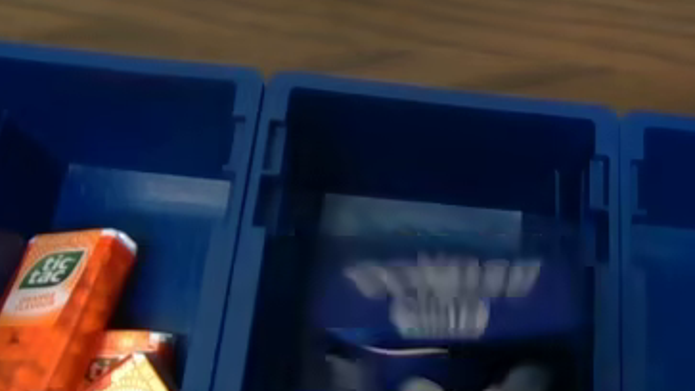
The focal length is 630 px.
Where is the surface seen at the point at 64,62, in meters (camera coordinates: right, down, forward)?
(-0.077, -0.036, 0.183)

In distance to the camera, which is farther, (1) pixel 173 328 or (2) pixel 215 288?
(1) pixel 173 328

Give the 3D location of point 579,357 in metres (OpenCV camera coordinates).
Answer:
(0.063, 0.044, 0.162)

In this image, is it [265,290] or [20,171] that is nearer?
[265,290]

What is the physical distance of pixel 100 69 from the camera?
0.183 metres

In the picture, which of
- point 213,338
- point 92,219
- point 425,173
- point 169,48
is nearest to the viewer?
point 213,338

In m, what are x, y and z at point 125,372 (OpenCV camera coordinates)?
(-0.069, 0.056, 0.204)

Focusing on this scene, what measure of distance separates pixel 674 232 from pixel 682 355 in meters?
0.048

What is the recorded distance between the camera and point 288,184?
0.186m

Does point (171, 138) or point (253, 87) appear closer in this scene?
point (253, 87)

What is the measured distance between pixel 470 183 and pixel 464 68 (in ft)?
0.234

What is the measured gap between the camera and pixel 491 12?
278 mm

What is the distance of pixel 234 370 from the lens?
6.03 inches

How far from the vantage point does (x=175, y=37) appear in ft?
0.926

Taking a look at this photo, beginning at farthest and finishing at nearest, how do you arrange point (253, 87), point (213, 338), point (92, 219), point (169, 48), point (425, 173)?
point (169, 48) → point (92, 219) → point (425, 173) → point (253, 87) → point (213, 338)

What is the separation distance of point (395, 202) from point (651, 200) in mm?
95

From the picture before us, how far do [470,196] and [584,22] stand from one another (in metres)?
0.108

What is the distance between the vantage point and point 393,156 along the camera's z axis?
20.8cm

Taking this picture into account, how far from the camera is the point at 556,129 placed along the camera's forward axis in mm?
177

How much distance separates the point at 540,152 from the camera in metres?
0.191

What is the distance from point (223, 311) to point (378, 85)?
0.242ft

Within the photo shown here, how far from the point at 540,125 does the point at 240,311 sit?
9.7cm

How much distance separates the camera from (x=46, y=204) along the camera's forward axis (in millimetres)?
242
